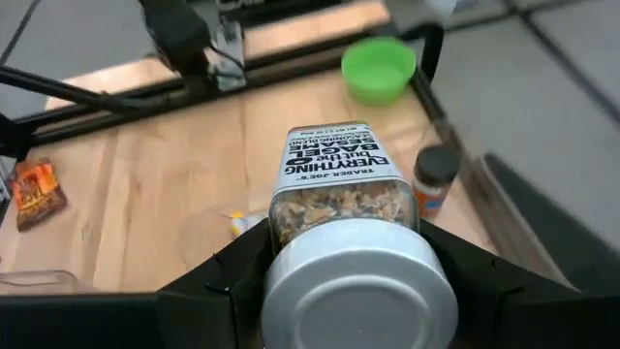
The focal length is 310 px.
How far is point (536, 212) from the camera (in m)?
0.620
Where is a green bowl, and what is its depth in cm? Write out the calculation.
Location: (378, 66)
Edges: (342, 72), (416, 68)
Apparent size = √((416 - 342)² + (72 - 68)²) = 74 px
Physical size ≈ 11.7 cm
Depth = focal length · physical size / apparent size = 310 · 11.7 / 74 = 49.0 cm
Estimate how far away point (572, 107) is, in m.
1.436
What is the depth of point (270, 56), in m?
0.598
